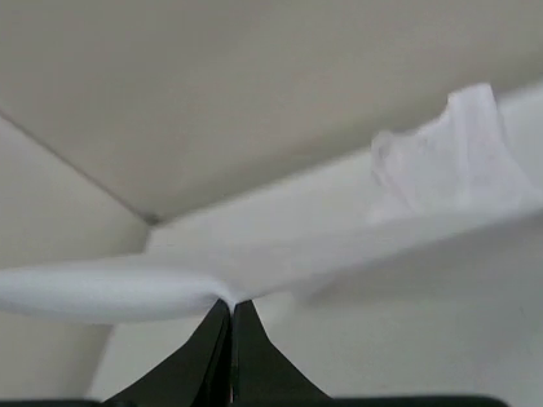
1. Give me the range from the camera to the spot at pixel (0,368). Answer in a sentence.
The spot at pixel (0,368) sits 0.802 m from the camera.
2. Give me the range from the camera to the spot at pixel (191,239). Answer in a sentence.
The spot at pixel (191,239) sits 0.908 m from the camera.
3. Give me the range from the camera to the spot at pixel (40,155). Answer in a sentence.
The spot at pixel (40,155) sits 0.952 m from the camera.
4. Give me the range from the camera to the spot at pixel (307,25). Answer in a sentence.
The spot at pixel (307,25) sits 0.606 m from the camera.
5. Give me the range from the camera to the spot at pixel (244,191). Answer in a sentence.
The spot at pixel (244,191) sits 0.905 m from the camera.
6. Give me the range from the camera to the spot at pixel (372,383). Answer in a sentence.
The spot at pixel (372,383) sits 0.497 m from the camera.
